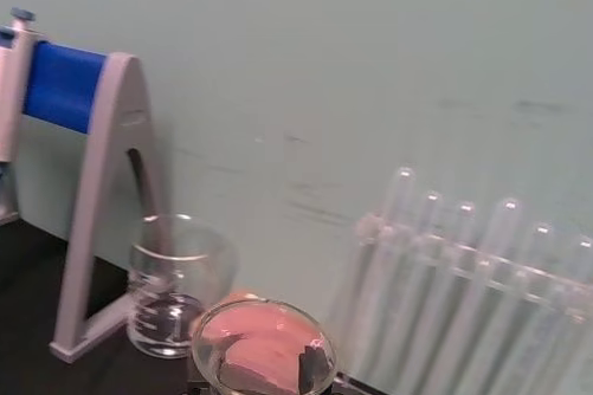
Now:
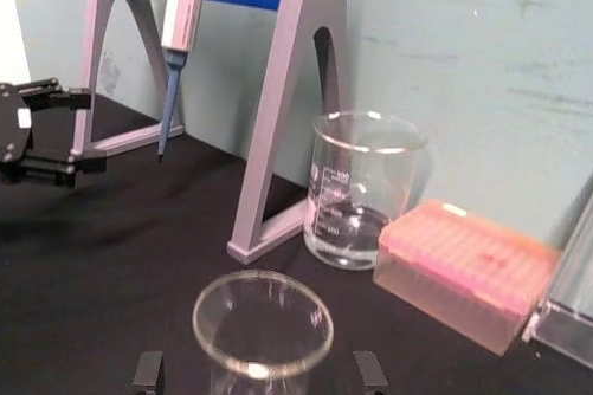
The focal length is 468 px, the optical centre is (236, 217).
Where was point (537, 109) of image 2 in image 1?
[308, 218]
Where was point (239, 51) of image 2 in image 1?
[69, 148]
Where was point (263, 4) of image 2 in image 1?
[76, 127]
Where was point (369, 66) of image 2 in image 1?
[182, 173]
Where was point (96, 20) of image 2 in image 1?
out of view
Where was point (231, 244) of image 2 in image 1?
[53, 344]
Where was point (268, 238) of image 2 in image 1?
[91, 335]
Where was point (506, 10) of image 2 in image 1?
[278, 140]
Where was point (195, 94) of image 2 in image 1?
[28, 183]
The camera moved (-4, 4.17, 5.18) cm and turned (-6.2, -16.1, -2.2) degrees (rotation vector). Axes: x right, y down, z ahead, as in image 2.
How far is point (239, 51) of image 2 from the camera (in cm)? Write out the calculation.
In image 1: (69, 148)
Lens distortion: small
Without the rotation = (69, 148) rotated by (6.2, 16.1, 2.2) degrees = (209, 97)
Shift in y = 97 − 51 = 46 px
Pixels from centre = 97 − 217 = -120 px
Depth = (focal length × move down − pixels from centre × move ahead) / shift = (468 × 4.17 − (-120) × 5.18) / 46 = (1951.56 − (-621.6)) / 46 = 2573.16 / 46 = 55.9 cm
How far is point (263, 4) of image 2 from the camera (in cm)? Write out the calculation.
In image 1: (76, 127)
Lens distortion: small
Without the rotation = (76, 127) rotated by (6.2, 16.1, 2.2) degrees = (215, 76)
Shift in y = 76 − 4 = 72 px
Pixels from centre = 76 − 217 = -141 px
Depth = (focal length × move down − pixels from centre × move ahead) / shift = (468 × 4.17 − (-141) × 5.18) / 72 = (1951.56 − (-730.38)) / 72 = 2681.94 / 72 = 37.2 cm
